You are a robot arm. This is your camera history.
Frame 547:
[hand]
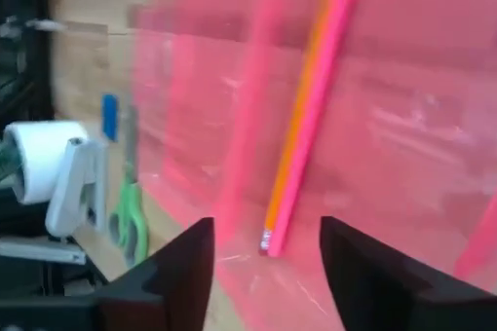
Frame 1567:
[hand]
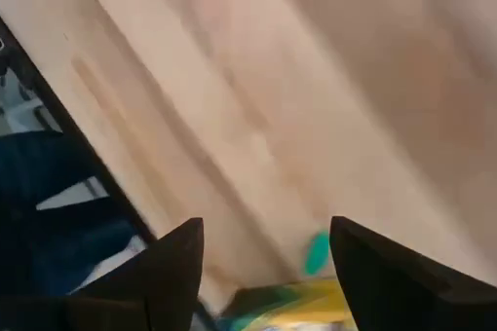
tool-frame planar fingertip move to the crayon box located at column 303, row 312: Right: 0.024 m; down: 0.078 m
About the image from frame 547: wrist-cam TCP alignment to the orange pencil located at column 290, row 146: Right: 0.017 m; up: 0.009 m
